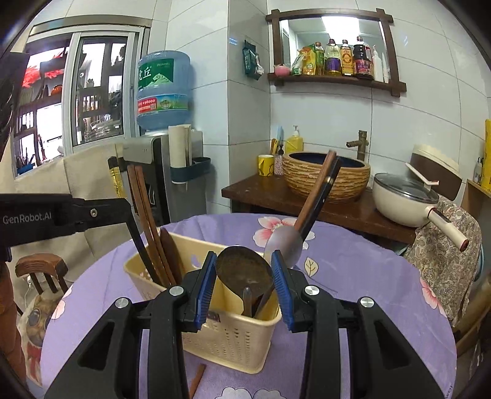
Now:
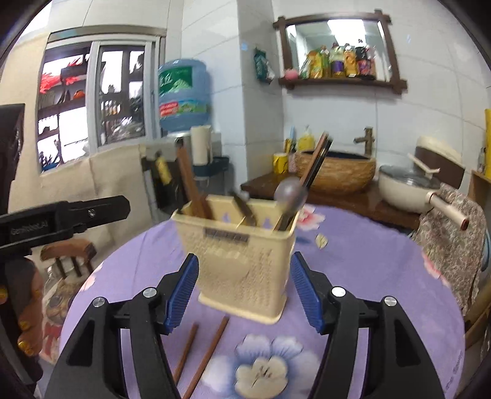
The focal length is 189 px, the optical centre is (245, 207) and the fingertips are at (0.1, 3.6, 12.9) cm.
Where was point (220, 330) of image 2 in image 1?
[197, 379]
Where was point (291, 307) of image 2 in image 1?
[275, 355]
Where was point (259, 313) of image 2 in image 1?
[239, 363]
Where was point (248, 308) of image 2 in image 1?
[227, 357]
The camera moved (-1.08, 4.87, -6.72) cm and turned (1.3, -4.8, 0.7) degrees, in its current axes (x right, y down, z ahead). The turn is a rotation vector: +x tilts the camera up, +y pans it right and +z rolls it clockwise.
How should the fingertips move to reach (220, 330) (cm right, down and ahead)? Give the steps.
Same point in image 1: (197, 379)
Lens distortion: too large to triangulate
Depth by eye ≈ 21.9 cm
Right of the camera ≈ -3.4 cm
Down from the camera ≈ 17.0 cm
From the fingertips = (right, down, depth) - fingertips = (-3.4, 17.0, 21.9) - (0.1, 3.6, 12.9) = (-3.5, 13.4, 9.0) cm
Would the fingertips close on that exact spot? no
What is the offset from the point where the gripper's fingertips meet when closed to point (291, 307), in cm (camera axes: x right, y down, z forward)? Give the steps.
Same point in image 1: (275, 355)
Lens distortion: too large to triangulate
Depth by eye ≈ 25.2 cm
Right of the camera ≈ 7.0 cm
Down from the camera ≈ 15.3 cm
From the fingertips = (right, down, depth) - fingertips = (7.0, 15.3, 25.2) - (0.1, 3.6, 12.9) = (6.9, 11.7, 12.3) cm
Would the fingertips close on that exact spot? no
